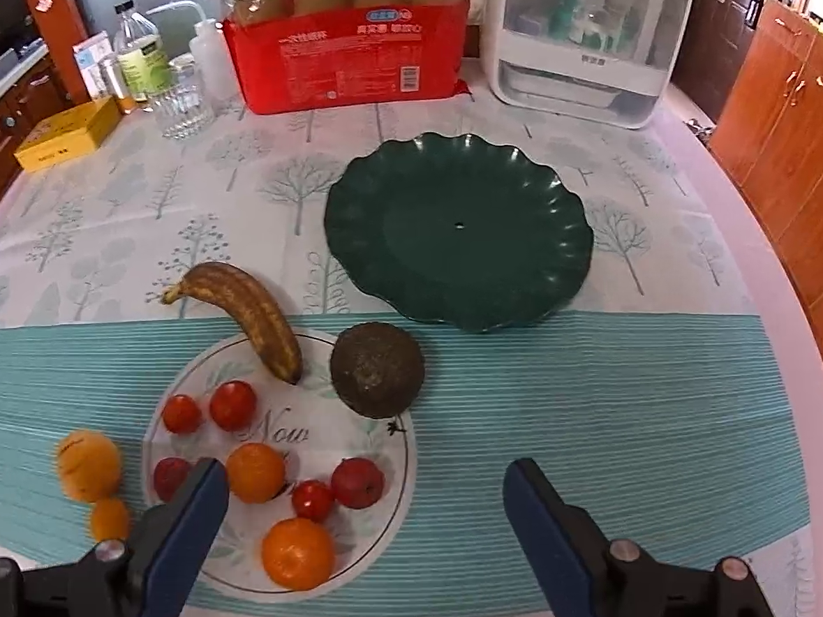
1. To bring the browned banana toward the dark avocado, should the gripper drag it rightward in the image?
yes
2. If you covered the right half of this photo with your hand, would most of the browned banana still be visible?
yes
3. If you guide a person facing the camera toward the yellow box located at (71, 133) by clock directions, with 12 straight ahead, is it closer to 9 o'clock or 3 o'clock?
3 o'clock
